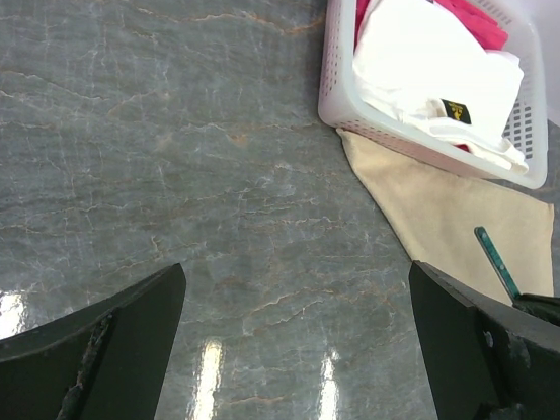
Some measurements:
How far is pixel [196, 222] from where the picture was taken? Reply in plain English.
The scene depth at pixel [196, 222] is 38.4 cm.
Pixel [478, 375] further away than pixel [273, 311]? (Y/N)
N
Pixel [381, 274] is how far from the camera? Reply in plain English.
Measured from the camera, pixel [381, 274] is 48.1 cm away.
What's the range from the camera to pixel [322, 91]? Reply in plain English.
The range from the camera to pixel [322, 91] is 45.6 cm.
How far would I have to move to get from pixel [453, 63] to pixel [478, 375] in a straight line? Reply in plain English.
The vector from pixel [453, 63] to pixel [478, 375] has a length of 47.4 cm.
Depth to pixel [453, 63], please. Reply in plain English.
Looking through the camera, pixel [453, 63] is about 47.7 cm away.
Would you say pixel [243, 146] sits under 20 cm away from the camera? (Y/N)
N
